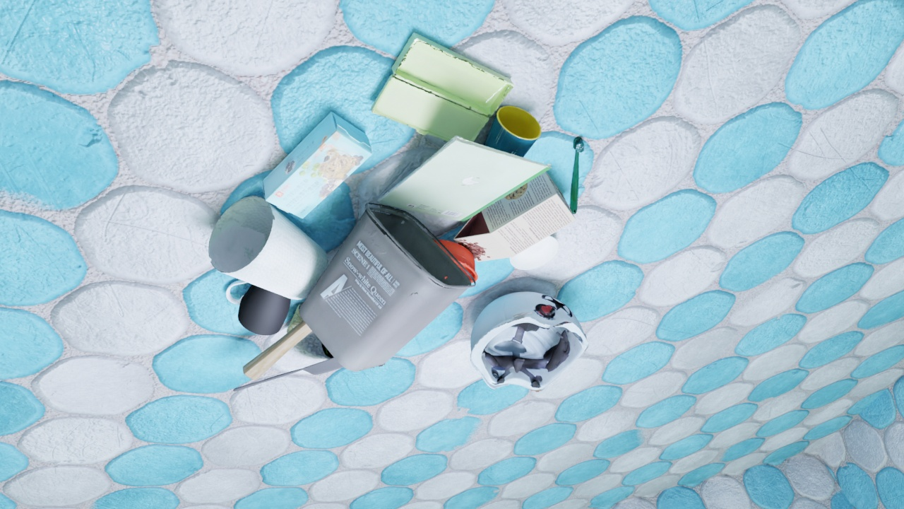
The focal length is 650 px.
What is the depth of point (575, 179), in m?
1.195
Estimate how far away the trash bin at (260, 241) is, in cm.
107.6
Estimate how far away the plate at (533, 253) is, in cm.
132.3
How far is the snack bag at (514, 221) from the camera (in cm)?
121.0
